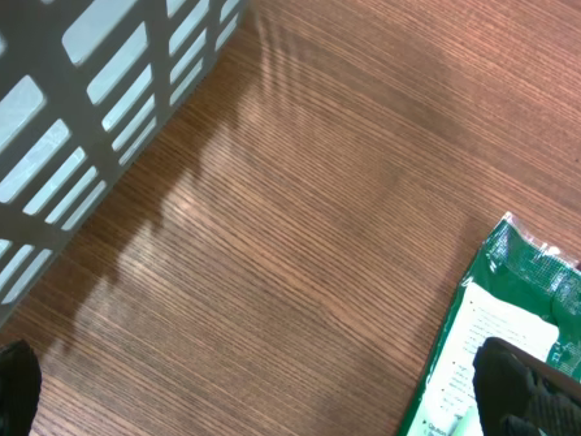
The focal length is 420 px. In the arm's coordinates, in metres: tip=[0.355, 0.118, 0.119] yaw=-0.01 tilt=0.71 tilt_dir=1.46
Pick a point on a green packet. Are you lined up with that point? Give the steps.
Green packet: at (532, 299)
Going straight down, the gripper lands at: (237, 339)
Error right in the image ≈ 0.162 m
Error up in the image ≈ 0.021 m
Image right, in the arm's axes = (cos(yaw), sin(yaw)) = (cos(-0.01), sin(-0.01)) = (1.000, -0.010)
Image up, in the arm's axes = (-sin(yaw), cos(yaw)) = (0.010, 1.000)
Move = error right × image right + error up × image up = 0.162 × (1.000, -0.010) + 0.021 × (0.010, 1.000) = (0.162, 0.019) m
Target = tip + move = (0.355, 0.118) + (0.162, 0.019) = (0.517, 0.137) m
Length of the move = √(0.162² + 0.019²) = 0.163 m
Lined up (within 0.02 m)? 0.163 ≥ 0.02, so no
